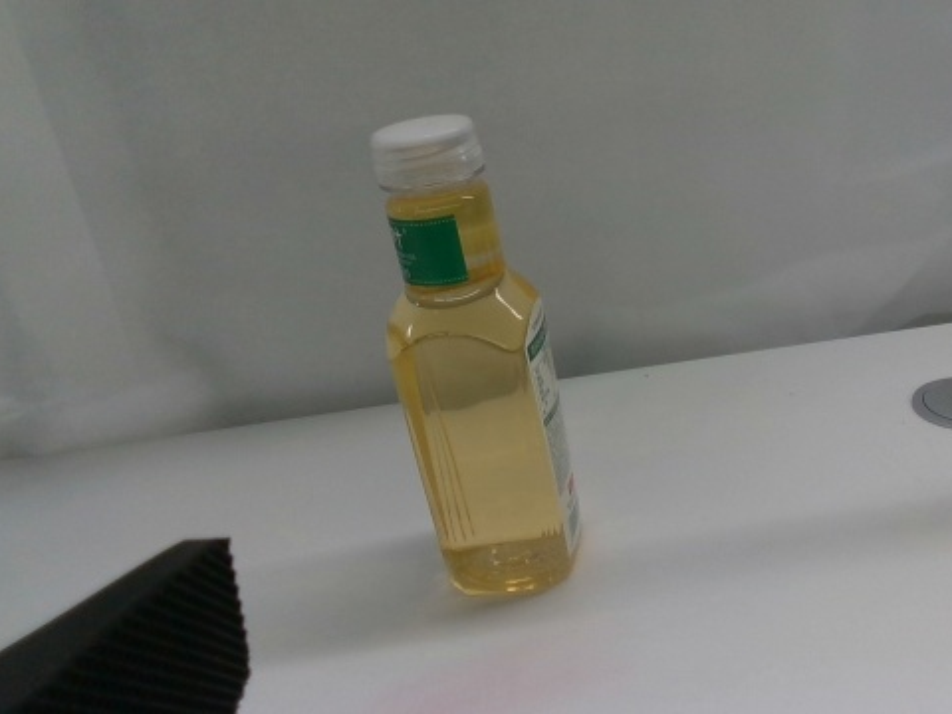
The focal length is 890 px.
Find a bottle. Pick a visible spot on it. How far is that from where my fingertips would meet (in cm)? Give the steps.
Where the fingertips would meet: at (625, 603), depth ~ 11.9 cm
Bottle: at (471, 354), depth ~ 33.4 cm
Ahead = object depth - fingertip depth = 33.4 - 11.9 = 21.5 cm
Right of the fingertips ~ -4.4 cm
Down from the fingertips ~ -3.5 cm
Distance = sqrt(ahead**2 + right**2 + down**2) = sqrt(21.5**2 + (-4.4)**2 + (-3.5)**2) = 22.2 cm
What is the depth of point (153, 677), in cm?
9.8
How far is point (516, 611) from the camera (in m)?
0.388
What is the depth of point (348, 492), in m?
0.499
